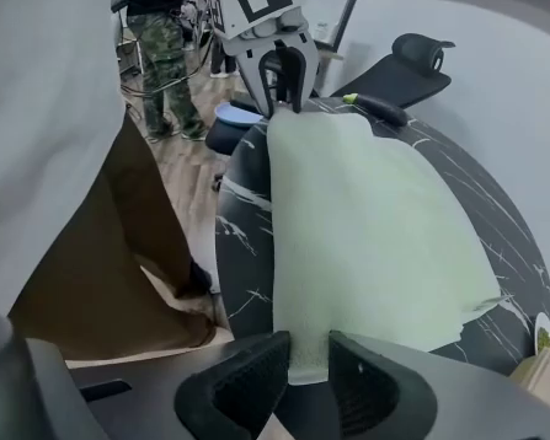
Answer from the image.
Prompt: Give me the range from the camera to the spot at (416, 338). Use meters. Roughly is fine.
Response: It's roughly 0.10 meters from the lens.

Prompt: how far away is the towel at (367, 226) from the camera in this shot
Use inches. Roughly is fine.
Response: Somewhere near 6 inches.

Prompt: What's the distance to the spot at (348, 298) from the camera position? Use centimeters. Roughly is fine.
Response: I'd estimate 12 centimeters.

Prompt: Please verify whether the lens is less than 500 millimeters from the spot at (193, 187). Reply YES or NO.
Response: NO.

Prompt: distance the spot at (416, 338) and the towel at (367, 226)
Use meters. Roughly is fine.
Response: They're about 0.10 meters apart.

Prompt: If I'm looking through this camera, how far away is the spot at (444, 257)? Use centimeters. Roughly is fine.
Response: 13 centimeters.

